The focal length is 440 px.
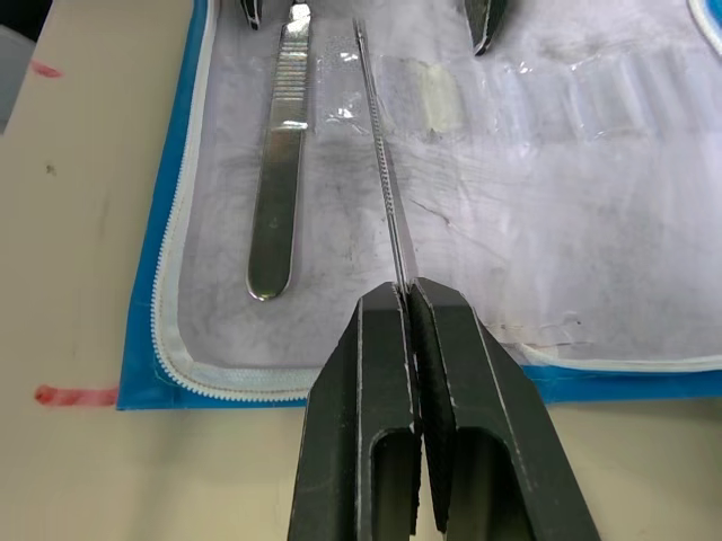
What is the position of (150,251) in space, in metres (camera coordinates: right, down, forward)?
(-0.053, -0.003, 0.110)

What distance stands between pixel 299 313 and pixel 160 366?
0.107ft

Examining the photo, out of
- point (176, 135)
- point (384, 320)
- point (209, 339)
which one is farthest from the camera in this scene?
point (176, 135)

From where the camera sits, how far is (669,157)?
0.420ft

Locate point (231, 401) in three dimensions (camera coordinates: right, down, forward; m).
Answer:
(-0.028, 0.029, 0.095)

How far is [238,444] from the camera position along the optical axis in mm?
97

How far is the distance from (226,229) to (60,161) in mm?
52

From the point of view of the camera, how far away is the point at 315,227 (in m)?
0.11

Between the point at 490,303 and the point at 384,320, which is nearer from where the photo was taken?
the point at 384,320

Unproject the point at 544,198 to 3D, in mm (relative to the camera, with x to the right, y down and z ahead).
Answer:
(50, -18, 119)

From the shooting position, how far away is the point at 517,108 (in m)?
0.13

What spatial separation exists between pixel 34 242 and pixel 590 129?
0.508ft

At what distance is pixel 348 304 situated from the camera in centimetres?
10.4

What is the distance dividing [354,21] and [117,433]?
13.1 cm

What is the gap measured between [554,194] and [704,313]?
0.151ft

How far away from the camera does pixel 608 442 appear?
102 millimetres

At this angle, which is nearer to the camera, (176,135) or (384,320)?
(384,320)

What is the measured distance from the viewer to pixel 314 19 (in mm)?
136

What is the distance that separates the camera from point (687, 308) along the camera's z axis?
10.8cm

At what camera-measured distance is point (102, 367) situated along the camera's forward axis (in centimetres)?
9.9

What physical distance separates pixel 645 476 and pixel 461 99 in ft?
0.36

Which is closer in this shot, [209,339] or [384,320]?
[384,320]

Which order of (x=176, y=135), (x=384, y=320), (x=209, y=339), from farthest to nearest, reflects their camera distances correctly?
(x=176, y=135), (x=209, y=339), (x=384, y=320)
